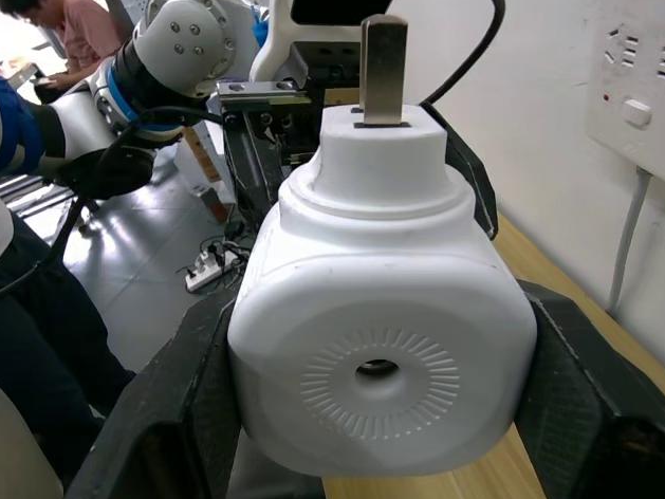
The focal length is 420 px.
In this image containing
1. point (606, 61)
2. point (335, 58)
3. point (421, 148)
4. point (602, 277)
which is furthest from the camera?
point (602, 277)

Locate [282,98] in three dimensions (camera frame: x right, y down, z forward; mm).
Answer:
(-20, -61, 166)

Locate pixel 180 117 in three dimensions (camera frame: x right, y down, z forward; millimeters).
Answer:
(-103, -89, 278)

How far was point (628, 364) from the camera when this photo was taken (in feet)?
0.206

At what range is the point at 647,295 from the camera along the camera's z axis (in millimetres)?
358

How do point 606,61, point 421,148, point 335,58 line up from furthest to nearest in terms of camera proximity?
point 606,61
point 335,58
point 421,148

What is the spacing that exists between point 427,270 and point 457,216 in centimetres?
1.2

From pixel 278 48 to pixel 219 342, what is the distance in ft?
0.474

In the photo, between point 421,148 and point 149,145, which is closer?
point 421,148

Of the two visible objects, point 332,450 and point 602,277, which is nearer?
point 332,450

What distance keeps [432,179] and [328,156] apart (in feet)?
0.060

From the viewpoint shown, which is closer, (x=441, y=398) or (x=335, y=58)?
(x=441, y=398)

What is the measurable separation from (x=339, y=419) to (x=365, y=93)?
0.061m

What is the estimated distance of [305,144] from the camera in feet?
0.575

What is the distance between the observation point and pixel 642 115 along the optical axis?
0.820 ft

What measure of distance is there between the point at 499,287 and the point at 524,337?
0.012m

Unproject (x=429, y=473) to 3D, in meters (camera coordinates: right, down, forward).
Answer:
(0.020, 0.047, 0.086)

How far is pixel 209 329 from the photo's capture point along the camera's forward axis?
2.93 inches

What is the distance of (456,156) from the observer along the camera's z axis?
0.559 feet

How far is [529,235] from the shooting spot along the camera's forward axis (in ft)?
1.728

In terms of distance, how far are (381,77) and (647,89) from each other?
257 millimetres

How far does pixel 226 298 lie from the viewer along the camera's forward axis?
8.5 centimetres

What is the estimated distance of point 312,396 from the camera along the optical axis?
78 mm
